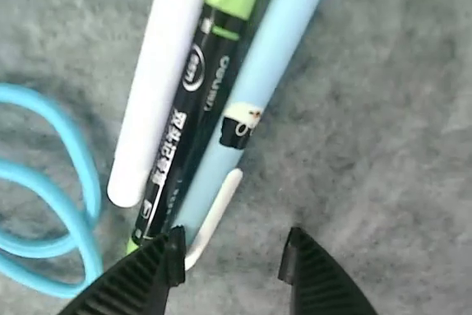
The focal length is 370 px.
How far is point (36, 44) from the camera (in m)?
0.115
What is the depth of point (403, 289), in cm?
14.2
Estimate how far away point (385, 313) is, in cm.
14.6
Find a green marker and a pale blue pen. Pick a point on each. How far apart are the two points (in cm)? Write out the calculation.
Green marker: at (205, 83), depth ≈ 10.7 cm
Pale blue pen: at (293, 3), depth ≈ 9.6 cm
Gap in the image plane ≈ 2.9 cm
Depth gap = 10.7 - 9.6 = 1.1 cm
Total distance = √(gap in the image plane² + depth gap²) = √(2.9² + 1.1²) = 3.1 cm
